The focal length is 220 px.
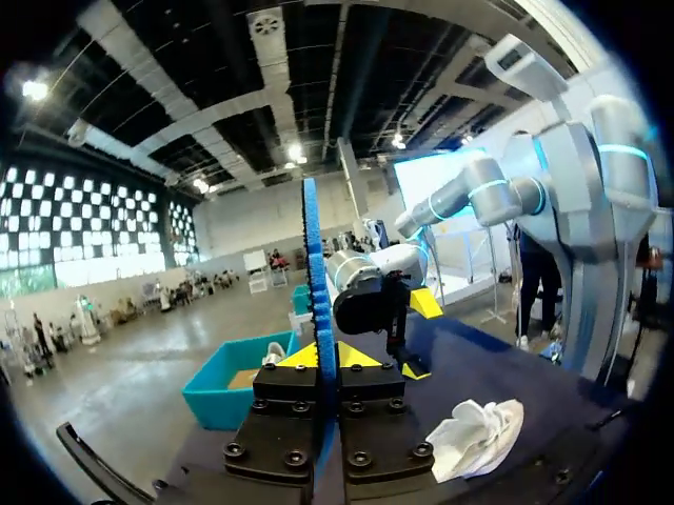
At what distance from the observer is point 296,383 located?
0.072 metres

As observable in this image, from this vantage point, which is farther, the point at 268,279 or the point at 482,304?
the point at 268,279

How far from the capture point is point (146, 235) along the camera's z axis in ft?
18.539

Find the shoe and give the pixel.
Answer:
(475, 437)

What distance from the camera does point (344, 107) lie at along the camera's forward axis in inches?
198.93

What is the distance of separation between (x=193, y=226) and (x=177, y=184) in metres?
1.879

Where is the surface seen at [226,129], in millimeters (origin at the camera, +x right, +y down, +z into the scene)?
(-2973, -3549, 4902)

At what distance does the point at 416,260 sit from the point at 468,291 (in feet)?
9.670

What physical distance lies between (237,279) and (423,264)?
797.6cm

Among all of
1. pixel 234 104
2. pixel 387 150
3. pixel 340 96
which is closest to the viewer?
pixel 234 104

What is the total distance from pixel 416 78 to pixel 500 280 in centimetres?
488.9

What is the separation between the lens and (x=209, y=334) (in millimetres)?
3658

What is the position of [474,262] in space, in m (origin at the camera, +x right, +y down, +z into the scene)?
(2.360, 0.078, 3.219)

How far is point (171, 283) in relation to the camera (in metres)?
6.246

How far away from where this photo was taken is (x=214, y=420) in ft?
1.346

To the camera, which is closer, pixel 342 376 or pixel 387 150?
pixel 342 376

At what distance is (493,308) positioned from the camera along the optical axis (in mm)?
2159

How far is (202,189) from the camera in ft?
23.306

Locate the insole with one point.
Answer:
(314, 274)
